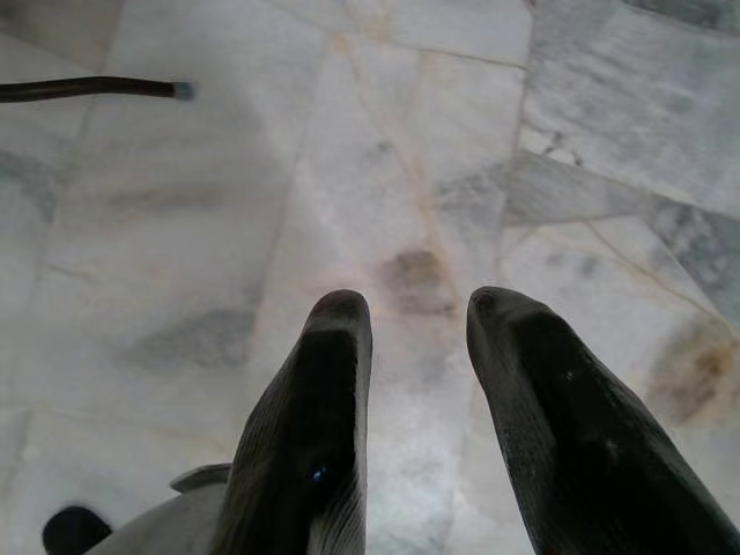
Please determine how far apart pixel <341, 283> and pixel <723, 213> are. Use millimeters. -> approximately 606 millimeters
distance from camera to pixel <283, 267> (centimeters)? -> approximately 68.0 centimeters
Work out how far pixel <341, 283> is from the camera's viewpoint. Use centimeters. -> approximately 67.8 centimeters
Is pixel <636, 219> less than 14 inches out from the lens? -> no
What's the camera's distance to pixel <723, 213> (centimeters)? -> approximately 72.2 centimeters
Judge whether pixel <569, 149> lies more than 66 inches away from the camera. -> no
